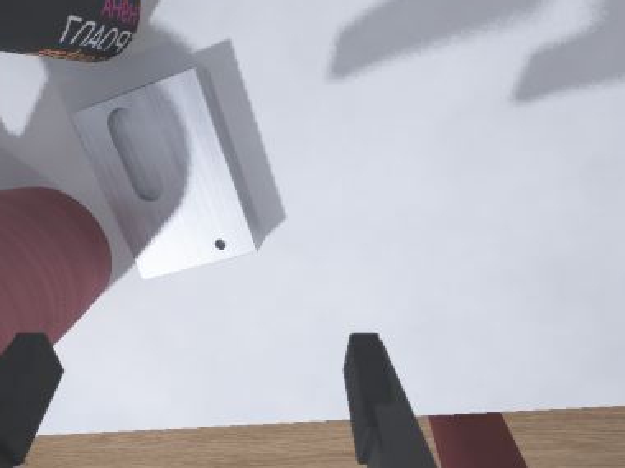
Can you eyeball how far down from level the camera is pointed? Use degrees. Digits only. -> 71
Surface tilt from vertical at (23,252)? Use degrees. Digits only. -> 3
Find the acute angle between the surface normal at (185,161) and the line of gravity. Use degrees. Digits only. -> 0
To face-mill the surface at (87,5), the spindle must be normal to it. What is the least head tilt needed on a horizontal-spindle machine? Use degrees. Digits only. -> 0
